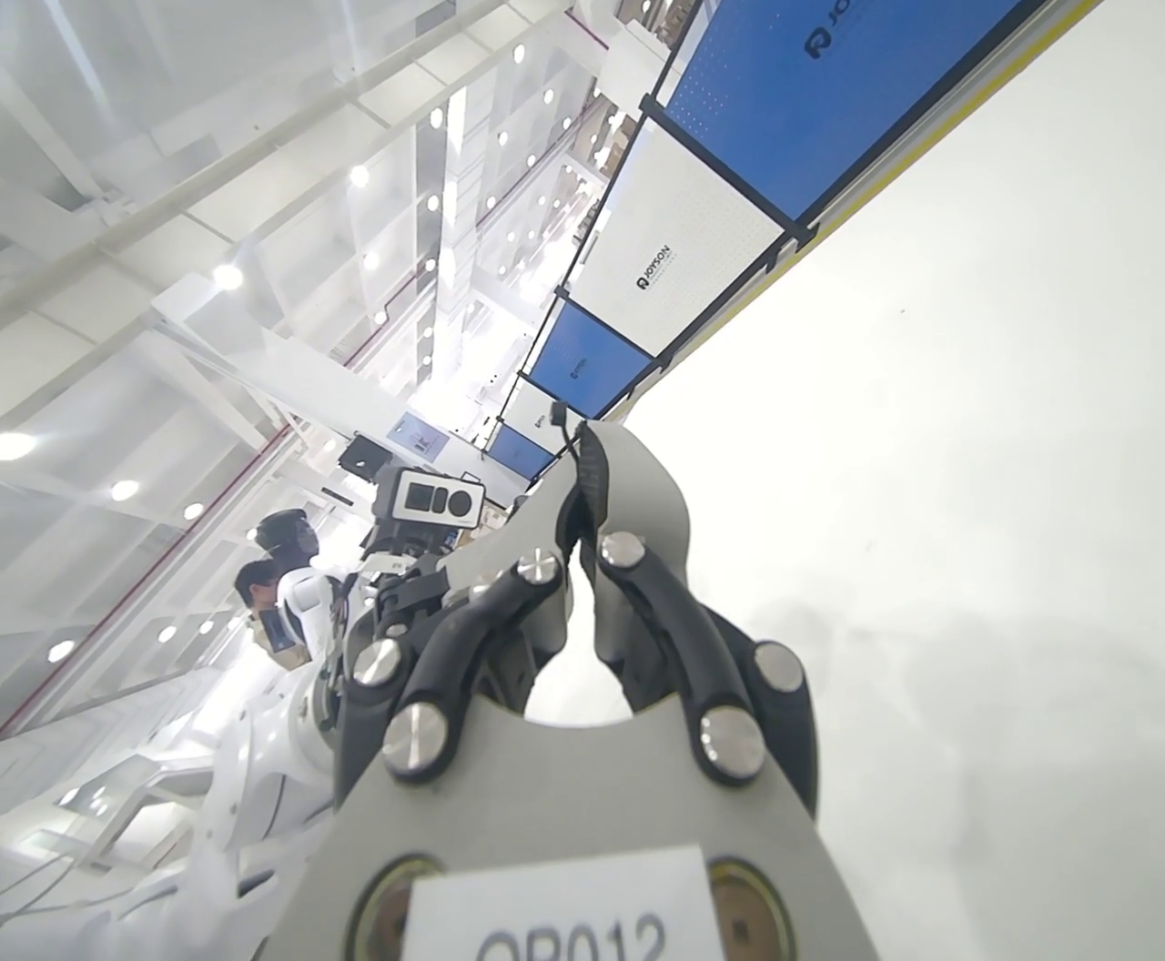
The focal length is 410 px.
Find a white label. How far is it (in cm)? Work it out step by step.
Position in the image: (644, 905)
Endpoints: (410, 903), (712, 903)
Span in the image = 712 - 410 = 302 px
Real span ~ 3.3 cm
Distance = focal length * real span / span in the image = 410 * 3.3 / 302 = 4.5 cm
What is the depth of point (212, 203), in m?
2.720
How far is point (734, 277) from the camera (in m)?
2.201
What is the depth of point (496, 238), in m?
5.293
